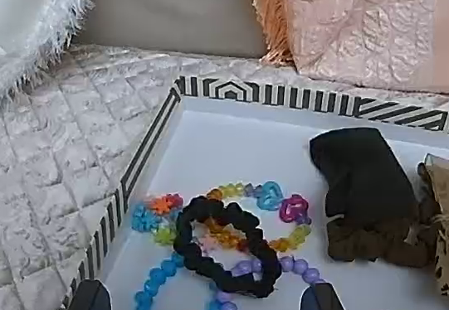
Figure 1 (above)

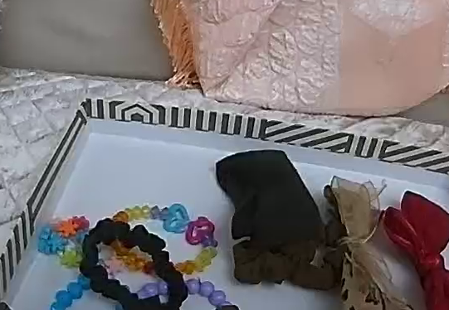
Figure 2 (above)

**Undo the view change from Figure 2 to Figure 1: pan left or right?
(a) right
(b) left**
(a)

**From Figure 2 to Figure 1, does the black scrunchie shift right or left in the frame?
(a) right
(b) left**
(a)

